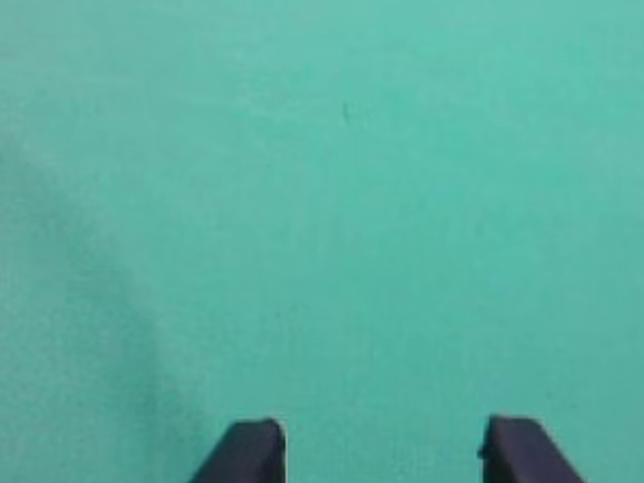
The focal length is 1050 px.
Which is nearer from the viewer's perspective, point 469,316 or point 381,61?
point 469,316

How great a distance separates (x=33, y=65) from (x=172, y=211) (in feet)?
0.333

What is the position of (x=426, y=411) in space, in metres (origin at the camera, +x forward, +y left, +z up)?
(0.290, -0.029, -0.047)

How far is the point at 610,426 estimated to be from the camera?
28.8 centimetres

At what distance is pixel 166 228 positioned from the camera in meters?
0.343

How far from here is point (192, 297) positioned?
1.051 ft

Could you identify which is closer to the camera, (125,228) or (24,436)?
(24,436)

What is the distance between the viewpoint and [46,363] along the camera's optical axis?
0.299 metres

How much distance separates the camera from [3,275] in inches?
12.79

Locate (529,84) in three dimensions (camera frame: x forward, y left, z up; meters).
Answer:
(0.412, -0.082, 0.062)

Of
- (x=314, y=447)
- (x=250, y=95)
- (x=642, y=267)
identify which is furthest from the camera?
(x=250, y=95)

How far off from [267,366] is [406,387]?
0.040 metres

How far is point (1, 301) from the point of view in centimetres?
31.6

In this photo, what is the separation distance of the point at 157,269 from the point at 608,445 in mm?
144

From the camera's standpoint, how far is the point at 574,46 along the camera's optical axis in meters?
0.434

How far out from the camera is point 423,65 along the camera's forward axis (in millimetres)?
419

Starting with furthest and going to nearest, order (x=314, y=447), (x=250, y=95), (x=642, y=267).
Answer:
1. (x=250, y=95)
2. (x=642, y=267)
3. (x=314, y=447)

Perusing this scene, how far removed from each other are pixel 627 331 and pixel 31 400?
0.173m

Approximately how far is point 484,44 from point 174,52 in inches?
4.94

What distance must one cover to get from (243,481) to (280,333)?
0.686ft

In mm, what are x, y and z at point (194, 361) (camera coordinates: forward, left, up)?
(300, 36, -34)

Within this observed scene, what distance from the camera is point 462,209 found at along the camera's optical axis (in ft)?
1.159
